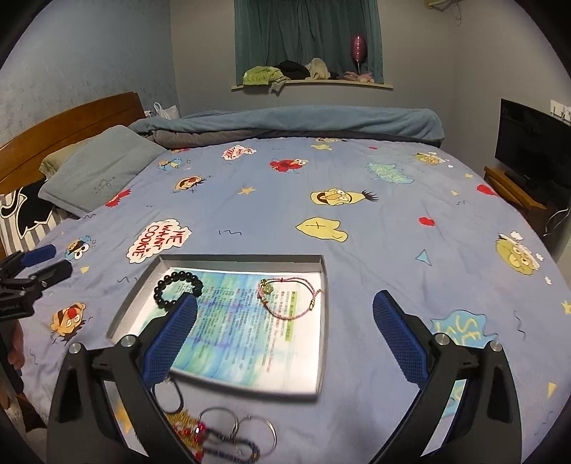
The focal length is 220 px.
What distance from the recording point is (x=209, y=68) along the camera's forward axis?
1707 mm

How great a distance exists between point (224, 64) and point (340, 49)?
1.392 m

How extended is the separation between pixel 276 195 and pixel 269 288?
0.969ft

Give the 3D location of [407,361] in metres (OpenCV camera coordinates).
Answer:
(0.050, 0.051, 0.066)

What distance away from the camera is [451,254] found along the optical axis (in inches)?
12.10

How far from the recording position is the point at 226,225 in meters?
0.462

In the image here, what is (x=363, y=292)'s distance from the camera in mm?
285

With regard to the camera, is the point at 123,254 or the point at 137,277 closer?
the point at 137,277

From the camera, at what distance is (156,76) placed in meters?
1.458

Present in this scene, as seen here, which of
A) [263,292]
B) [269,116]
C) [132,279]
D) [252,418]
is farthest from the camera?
[269,116]

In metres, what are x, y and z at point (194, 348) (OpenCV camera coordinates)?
(-0.113, 0.148, 0.239)

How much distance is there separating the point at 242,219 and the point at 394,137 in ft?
2.920

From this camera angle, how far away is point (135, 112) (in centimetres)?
126.1

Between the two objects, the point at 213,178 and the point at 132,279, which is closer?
the point at 132,279

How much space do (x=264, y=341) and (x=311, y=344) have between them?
0.056m

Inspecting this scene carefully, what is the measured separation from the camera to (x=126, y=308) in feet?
0.874

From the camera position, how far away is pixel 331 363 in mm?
208
